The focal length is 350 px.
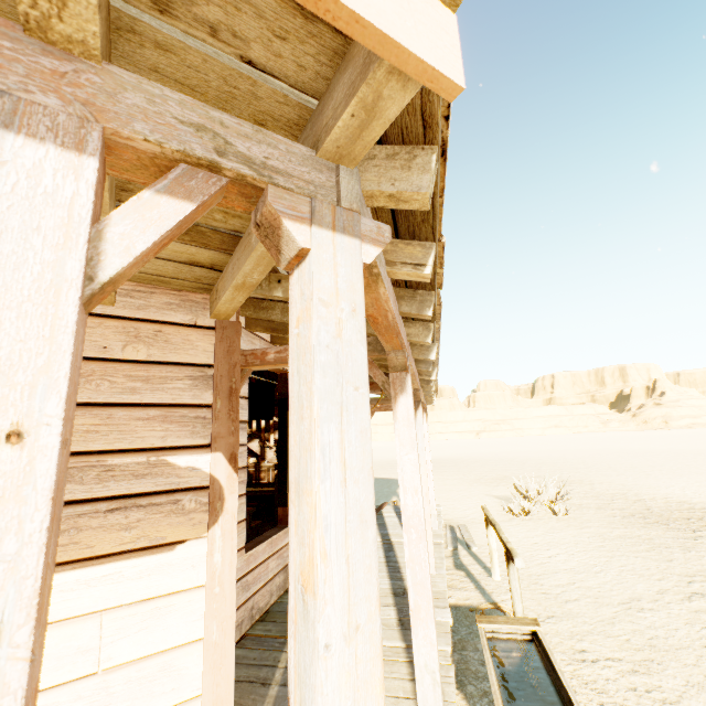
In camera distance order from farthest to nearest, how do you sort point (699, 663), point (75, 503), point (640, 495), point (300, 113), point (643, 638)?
point (640, 495), point (643, 638), point (699, 663), point (75, 503), point (300, 113)

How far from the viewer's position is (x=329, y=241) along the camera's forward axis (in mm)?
1055

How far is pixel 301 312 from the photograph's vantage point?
1038 mm

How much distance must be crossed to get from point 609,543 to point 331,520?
29.3 feet

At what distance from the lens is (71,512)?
186cm

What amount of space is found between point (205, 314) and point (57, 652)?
1.92 metres

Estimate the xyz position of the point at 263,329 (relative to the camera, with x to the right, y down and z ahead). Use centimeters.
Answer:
(-108, -29, 425)

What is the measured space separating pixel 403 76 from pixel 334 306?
1.94ft

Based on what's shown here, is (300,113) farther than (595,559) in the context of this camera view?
No

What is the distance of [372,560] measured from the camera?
2.95ft

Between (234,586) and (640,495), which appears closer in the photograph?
(234,586)

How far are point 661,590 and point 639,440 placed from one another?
5435 cm

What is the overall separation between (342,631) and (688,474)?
2146cm

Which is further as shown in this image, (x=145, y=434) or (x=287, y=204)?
(x=145, y=434)

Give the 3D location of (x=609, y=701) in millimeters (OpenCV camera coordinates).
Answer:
(2248, 3050, 3094)

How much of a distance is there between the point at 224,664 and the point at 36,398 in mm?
2249

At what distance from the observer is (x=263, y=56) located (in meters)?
0.98

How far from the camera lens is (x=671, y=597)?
4855mm

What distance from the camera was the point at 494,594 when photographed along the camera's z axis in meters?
5.22

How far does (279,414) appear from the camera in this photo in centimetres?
544

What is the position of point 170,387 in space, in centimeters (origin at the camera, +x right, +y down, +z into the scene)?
(-116, 22, 224)

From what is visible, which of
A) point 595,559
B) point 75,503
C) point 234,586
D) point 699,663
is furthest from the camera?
point 595,559

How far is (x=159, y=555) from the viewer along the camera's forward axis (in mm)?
2023
